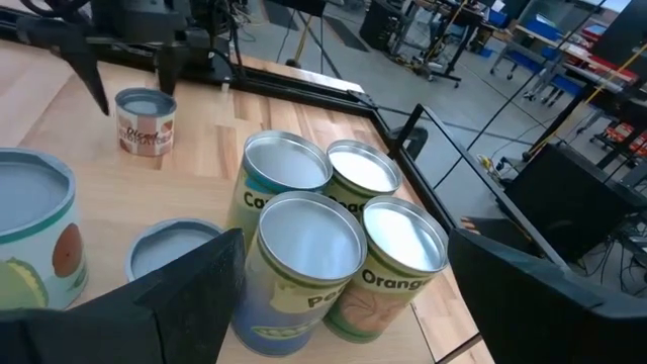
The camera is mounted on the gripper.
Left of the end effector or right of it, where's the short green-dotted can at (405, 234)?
right

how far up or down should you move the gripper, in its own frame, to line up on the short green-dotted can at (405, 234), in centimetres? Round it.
down 6 cm

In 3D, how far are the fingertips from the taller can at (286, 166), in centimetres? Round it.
14 cm

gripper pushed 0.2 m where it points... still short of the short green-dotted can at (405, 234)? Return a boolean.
false

